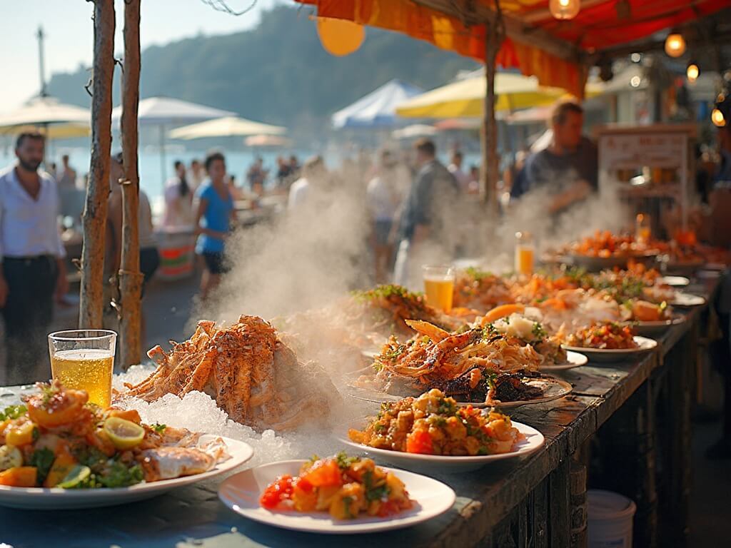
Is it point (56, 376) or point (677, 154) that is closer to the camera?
point (56, 376)

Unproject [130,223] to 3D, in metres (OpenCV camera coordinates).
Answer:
(-0.89, -0.19, 3.06)

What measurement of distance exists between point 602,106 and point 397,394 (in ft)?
78.4

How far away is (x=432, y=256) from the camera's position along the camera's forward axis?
7422 mm

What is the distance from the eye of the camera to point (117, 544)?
1433 millimetres

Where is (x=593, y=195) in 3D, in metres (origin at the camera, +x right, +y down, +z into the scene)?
(1.94, -0.66, 6.89)

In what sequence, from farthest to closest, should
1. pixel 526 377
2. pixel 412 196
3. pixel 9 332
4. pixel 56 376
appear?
1. pixel 412 196
2. pixel 9 332
3. pixel 526 377
4. pixel 56 376

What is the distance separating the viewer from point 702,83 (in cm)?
2091

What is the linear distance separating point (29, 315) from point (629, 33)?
19.0 ft

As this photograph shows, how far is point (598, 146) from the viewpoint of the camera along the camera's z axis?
7082 millimetres

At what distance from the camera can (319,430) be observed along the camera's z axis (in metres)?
1.96

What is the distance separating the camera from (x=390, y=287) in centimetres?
314

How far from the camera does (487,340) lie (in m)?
2.35

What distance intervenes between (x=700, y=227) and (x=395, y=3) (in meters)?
3.69

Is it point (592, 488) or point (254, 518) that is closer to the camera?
point (254, 518)

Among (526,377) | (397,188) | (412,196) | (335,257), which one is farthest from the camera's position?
(397,188)

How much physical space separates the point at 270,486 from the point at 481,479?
1.56 ft

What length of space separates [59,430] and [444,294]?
7.16 feet

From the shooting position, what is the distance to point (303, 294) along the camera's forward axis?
12.0 feet

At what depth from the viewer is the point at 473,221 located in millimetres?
8234

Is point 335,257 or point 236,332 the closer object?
point 236,332

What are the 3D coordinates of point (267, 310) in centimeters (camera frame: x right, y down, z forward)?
(-40, 15, 329)

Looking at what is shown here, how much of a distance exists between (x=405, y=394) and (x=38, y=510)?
993 mm
